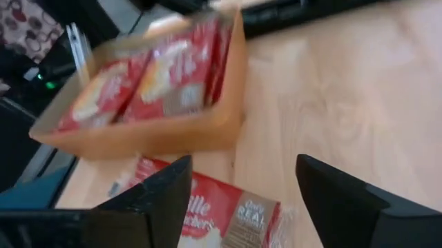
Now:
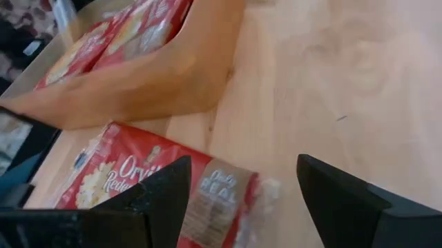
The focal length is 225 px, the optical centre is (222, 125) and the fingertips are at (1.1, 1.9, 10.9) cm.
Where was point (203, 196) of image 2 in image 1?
[240, 219]
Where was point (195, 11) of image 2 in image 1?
[229, 84]
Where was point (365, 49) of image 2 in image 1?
[344, 110]
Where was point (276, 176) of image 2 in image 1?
[290, 202]
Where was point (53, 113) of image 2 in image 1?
[85, 147]
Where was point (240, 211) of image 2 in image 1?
[269, 230]
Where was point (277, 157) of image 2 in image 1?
[289, 188]
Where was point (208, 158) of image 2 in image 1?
[241, 191]
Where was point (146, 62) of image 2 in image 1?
[196, 119]
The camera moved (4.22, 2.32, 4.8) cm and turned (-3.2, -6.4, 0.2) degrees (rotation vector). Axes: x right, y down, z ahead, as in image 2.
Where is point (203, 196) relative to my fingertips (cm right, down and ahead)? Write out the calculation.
Same point in image 1: (240, 219)
Lens distortion: small
Without the rotation = (240, 219) rotated by (3.2, 6.4, -0.2) degrees = (265, 206)
Shift in x = 265 − 203 = 62 px
Pixels from centre = 265 − 222 = 43 px
Depth = (focal length × move right − pixels from centre × move ahead) ÷ shift = (225 × 4.22 − 43 × 4.8) ÷ 62 = (949.5 − 206.4) ÷ 62 = 743.1 ÷ 62 = 12.0 cm
Right of the camera = (x − centre x) × depth ÷ focal length = (203 − 222) × 12.0 ÷ 225 = -1.0 cm
Down from the camera = (y − centre y) × depth ÷ focal length = (196 − 125) × 12.0 ÷ 225 = 3.8 cm
From the fingertips = (right, down, depth) − fingertips = (-1.0, 3.8, 12.0) − (1.1, 1.9, 10.9) = (-2.1, 1.9, 1.1) cm
Between the fingers? no
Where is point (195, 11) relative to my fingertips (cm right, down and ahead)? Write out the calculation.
Same point in image 1: (229, 84)
Lens distortion: small
Without the rotation = (229, 84) rotated by (3.2, 6.4, -0.2) degrees = (254, 70)
Shift in x = 254 − 195 = 59 px
Pixels from centre = 254 − 222 = 32 px
Depth = (focal length × move right − pixels from centre × move ahead) ÷ shift = (225 × 4.22 − 32 × 4.8) ÷ 59 = (949.5 − 153.6) ÷ 59 = 795.9 ÷ 59 = 13.5 cm
Right of the camera = (x − centre x) × depth ÷ focal length = (195 − 222) × 13.5 ÷ 225 = -1.6 cm
Down from the camera = (y − centre y) × depth ÷ focal length = (11 − 125) × 13.5 ÷ 225 = -6.8 cm
From the fingertips = (right, down, depth) − fingertips = (-1.6, -6.8, 13.5) − (1.1, 1.9, 10.9) = (-2.7, -8.7, 2.6) cm
Between the fingers? no
